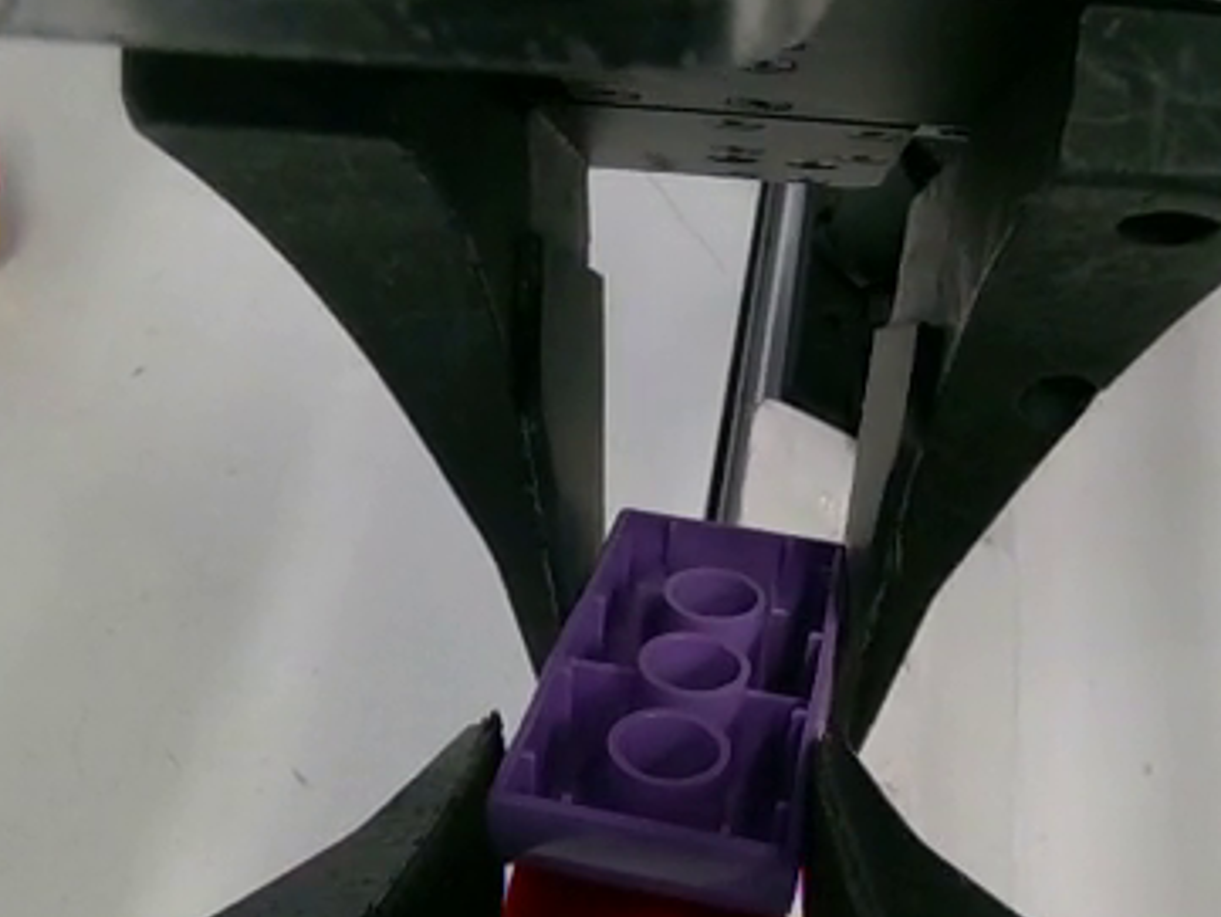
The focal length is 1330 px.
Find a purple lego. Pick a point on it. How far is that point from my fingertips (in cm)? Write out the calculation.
Where the fingertips would meet: at (652, 755), depth ≈ 14.9 cm
Purple lego: at (654, 773), depth ≈ 14.1 cm
Forward = object depth - fingertip depth = 14.1 - 14.9 = -0.8 cm
Right of the fingertips ≈ 0.0 cm
Down from the fingertips ≈ 0.1 cm
Straight-line distance = sqrt(forward^2 + right^2 + down^2) = sqrt((-0.8)^2 + 0.0^2 + 0.1^2) = 0.8 cm
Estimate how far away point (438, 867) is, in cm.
10.6
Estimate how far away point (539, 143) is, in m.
0.140
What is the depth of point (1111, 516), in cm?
62.9
